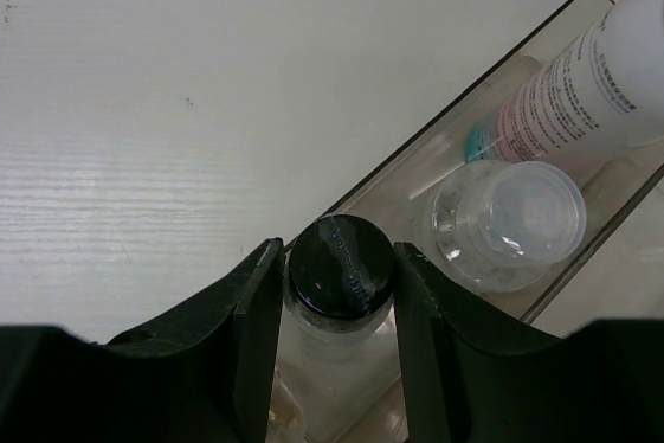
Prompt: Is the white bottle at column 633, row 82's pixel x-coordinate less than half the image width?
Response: no

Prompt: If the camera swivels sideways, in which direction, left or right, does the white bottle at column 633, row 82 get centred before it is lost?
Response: right

